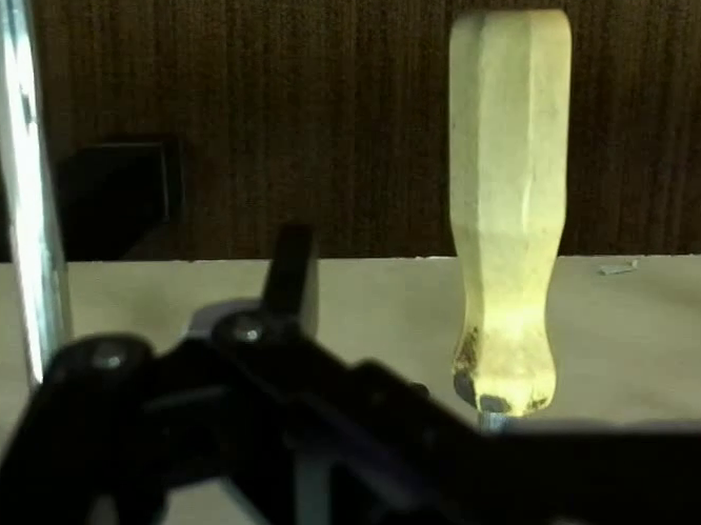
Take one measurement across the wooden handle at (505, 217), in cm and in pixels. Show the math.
Actual span ≈ 3.3 cm
Opposite edges: (449, 217), (565, 217)
Apparent span = 565 - 449 = 116 px
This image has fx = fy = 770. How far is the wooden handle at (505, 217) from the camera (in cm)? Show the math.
Distance from the camera = focal length × actual span / apparent span = 770 × 3.3 / 116 = 21.9 cm
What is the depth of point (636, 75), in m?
1.050
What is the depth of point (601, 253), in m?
1.113
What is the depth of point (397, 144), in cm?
107.6
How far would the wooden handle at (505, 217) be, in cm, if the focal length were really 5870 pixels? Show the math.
Distance from the camera = focal length × actual span / apparent span = 5870 × 3.3 / 116 = 167.0 cm
